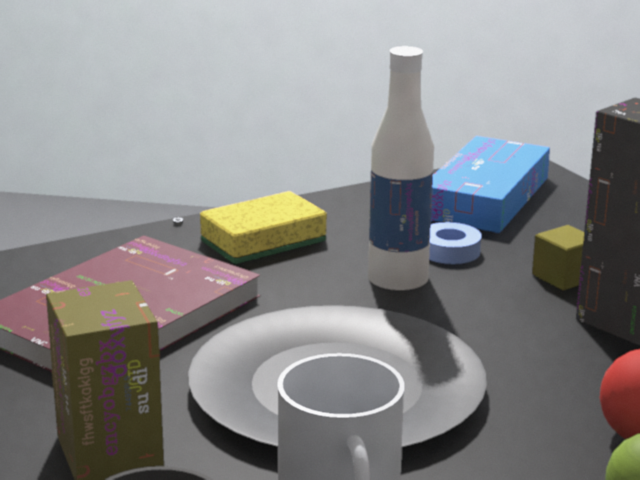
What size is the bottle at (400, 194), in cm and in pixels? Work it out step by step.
Actual size ~ 23.5 cm
Edges: (398, 289), (405, 47)
Size in pixels = sqrt((405 - 398)**2 + (289 - 47)**2) = 242 px
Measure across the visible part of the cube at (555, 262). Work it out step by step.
Actual size ~ 5.9 cm
Edges: (554, 285), (559, 227)
Size in pixels = sqrt((559 - 554)**2 + (285 - 227)**2) = 58 px
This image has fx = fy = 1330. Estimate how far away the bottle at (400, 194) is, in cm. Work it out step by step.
Depth = focal length * actual size / size in pixels = 1330 * 23.5 / 242 = 129.2 cm
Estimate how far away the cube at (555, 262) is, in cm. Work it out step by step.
Depth = focal length * actual size / size in pixels = 1330 * 5.9 / 58 = 135.3 cm
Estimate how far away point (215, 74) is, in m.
3.728
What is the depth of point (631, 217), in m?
1.165
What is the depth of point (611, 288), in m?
1.202
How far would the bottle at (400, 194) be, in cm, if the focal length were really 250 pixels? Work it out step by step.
Depth = focal length * actual size / size in pixels = 250 * 23.5 / 242 = 24.3 cm
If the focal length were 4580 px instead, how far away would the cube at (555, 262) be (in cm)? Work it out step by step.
Depth = focal length * actual size / size in pixels = 4580 * 5.9 / 58 = 465.9 cm
